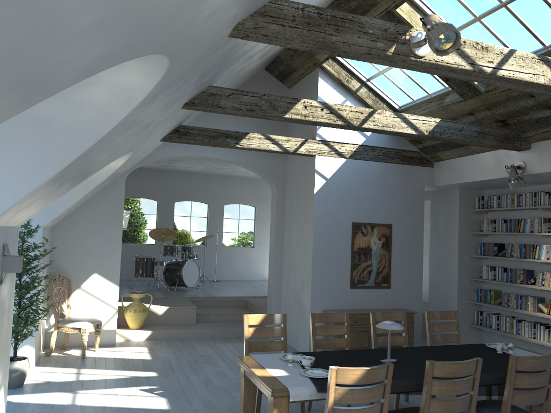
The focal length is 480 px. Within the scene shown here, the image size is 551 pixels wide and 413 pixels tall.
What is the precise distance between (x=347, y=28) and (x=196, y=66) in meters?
1.05

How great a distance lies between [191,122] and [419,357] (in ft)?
17.3

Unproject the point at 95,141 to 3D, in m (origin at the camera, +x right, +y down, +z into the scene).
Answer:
(-1.21, -0.44, 3.21)

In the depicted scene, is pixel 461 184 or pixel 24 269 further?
pixel 461 184

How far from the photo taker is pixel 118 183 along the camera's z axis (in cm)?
761

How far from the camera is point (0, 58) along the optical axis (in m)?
1.17

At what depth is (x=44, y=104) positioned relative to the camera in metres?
2.95

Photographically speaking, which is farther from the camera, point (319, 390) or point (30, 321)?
point (30, 321)

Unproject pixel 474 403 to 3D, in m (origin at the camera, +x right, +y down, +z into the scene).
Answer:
(1.44, 1.42, 3.45)

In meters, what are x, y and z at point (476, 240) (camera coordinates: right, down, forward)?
(3.53, 0.60, 8.39)

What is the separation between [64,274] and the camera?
7.29m

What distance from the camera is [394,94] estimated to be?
758cm

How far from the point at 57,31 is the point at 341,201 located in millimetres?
6483

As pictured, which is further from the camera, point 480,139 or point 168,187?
point 168,187

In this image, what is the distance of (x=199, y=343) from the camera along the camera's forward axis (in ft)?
25.8

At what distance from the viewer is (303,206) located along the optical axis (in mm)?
7740

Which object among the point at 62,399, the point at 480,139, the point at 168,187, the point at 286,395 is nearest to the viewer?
the point at 286,395

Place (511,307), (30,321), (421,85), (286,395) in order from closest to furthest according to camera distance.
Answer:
(286,395) < (30,321) < (421,85) < (511,307)

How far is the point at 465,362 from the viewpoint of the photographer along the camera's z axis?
3.34 m

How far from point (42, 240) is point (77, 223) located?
1232mm

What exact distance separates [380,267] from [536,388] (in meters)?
3.66

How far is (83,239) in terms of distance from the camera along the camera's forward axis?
7.40m

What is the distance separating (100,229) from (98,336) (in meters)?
1.63
